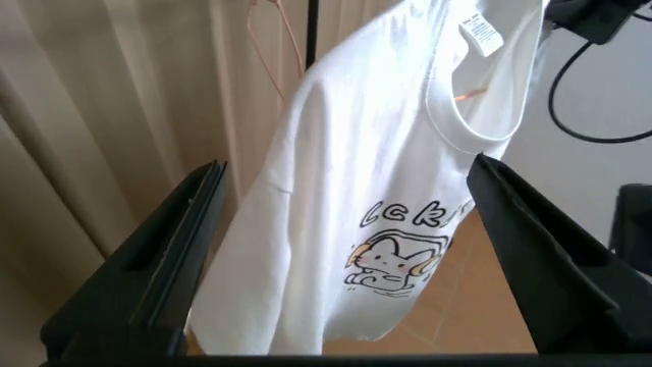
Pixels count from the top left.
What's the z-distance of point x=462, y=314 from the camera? Its depth is about 131.7 centimeters.
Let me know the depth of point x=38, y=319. 70.6 centimeters.
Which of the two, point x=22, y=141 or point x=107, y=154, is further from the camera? Point x=107, y=154.
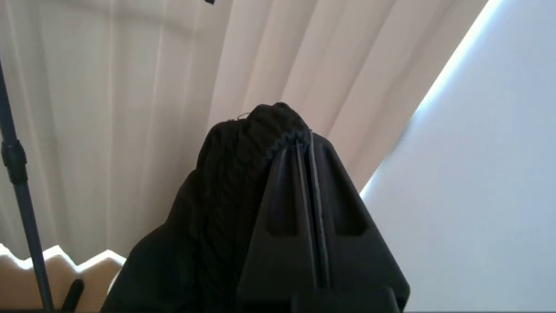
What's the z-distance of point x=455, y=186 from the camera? Its depth is about 77.2 centimeters.
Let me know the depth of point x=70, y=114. 78.4 centimeters.
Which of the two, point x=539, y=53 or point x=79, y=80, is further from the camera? Point x=79, y=80.
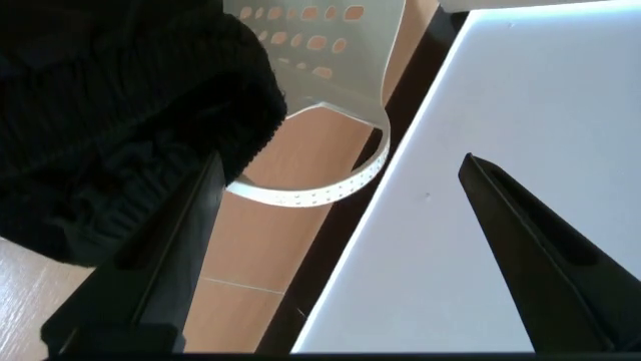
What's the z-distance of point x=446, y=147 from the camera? Its depth is about 66.5 centimeters.
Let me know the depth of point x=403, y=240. 64.7 centimeters.
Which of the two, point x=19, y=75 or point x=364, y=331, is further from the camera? Point x=364, y=331.
